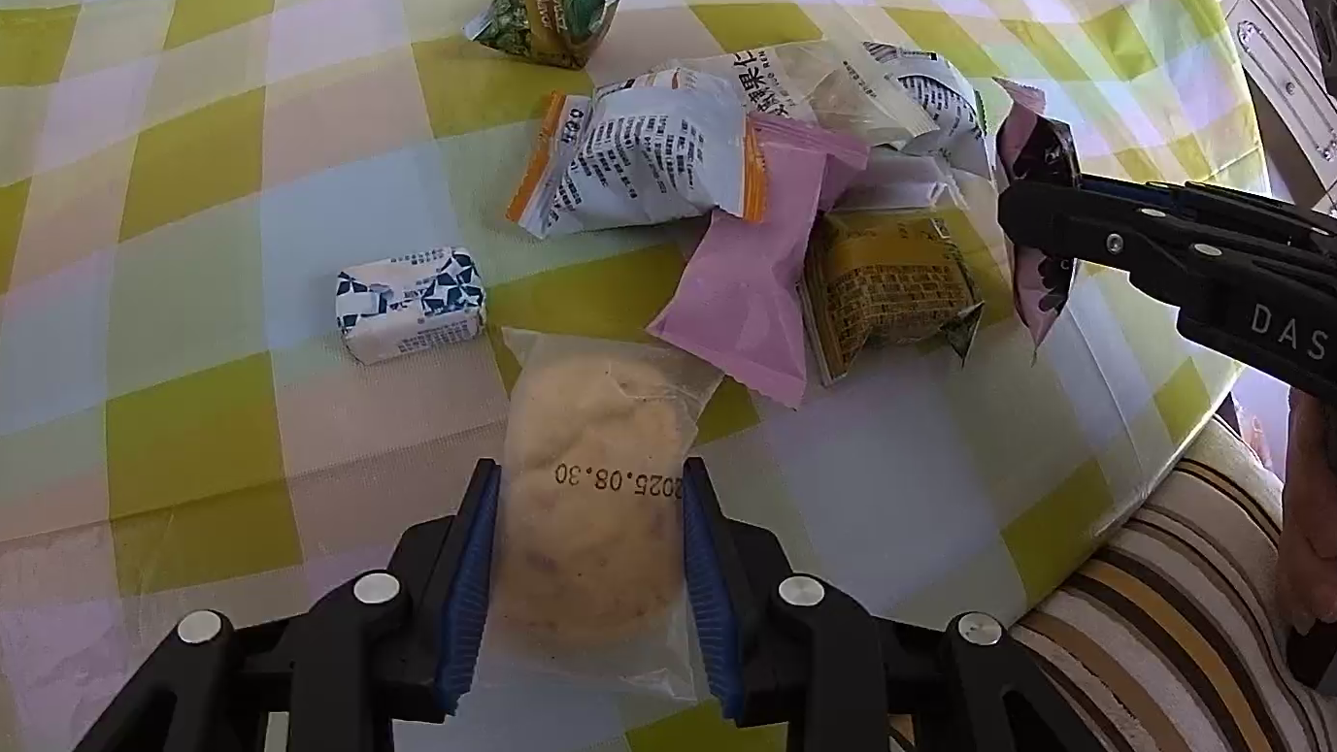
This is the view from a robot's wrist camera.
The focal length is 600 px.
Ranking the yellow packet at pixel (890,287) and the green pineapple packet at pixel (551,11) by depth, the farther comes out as the green pineapple packet.
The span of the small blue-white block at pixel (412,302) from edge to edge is 2.3cm.
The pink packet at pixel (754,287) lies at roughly 13.2cm from the camera.
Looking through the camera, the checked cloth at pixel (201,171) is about 16.3cm away.
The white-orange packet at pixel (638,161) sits 13.9cm from the camera.
